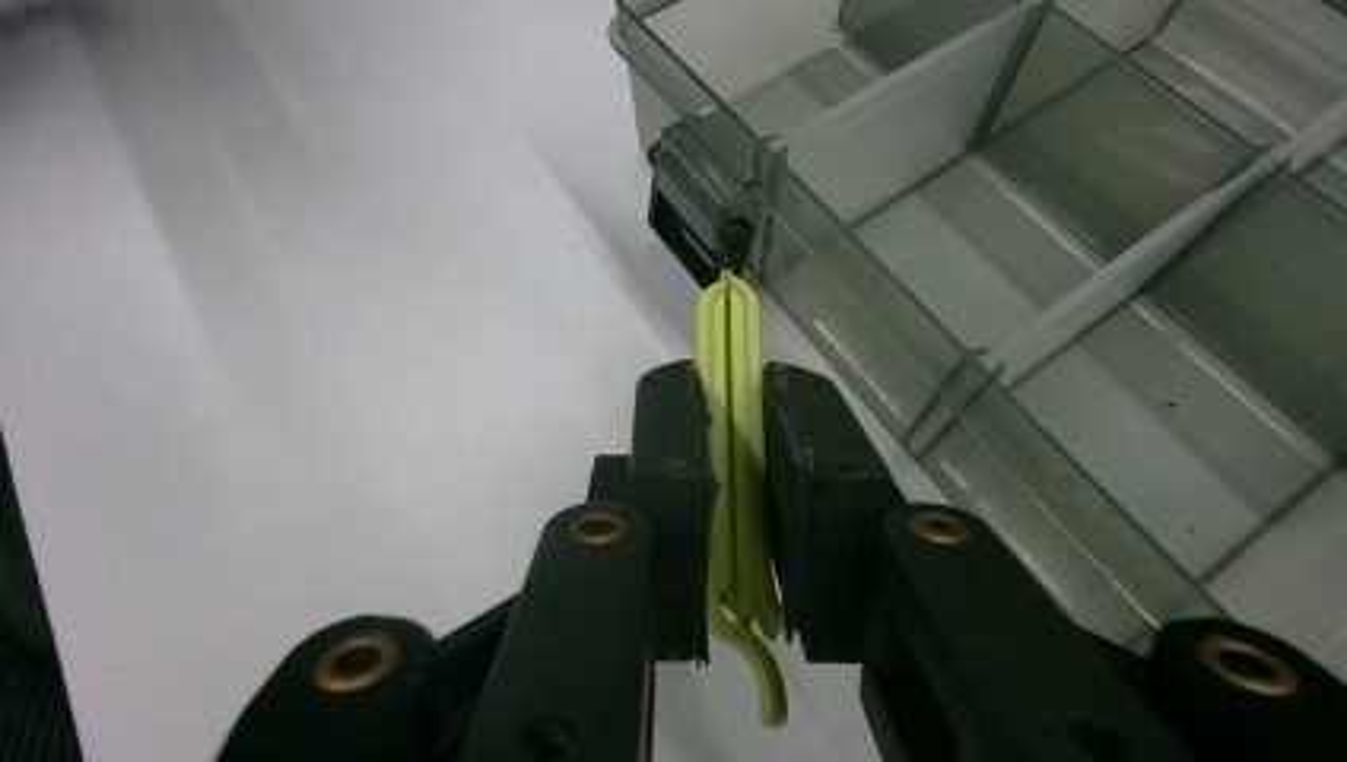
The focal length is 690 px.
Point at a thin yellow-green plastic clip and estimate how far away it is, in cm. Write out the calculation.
Location: (725, 328)
Endpoints: (727, 271), (747, 661)
Size in the image = sqrt((747 - 727)^2 + (661 - 271)^2) = 391 px
True size: about 5.0 cm
Depth = focal length * true size / size in the image = 690 * 5.0 / 391 = 8.8 cm
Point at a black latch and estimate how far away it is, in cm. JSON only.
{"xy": [694, 223], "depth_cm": 12.9}
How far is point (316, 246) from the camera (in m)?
0.161
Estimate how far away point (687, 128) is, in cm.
12.4
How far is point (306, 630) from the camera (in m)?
0.125
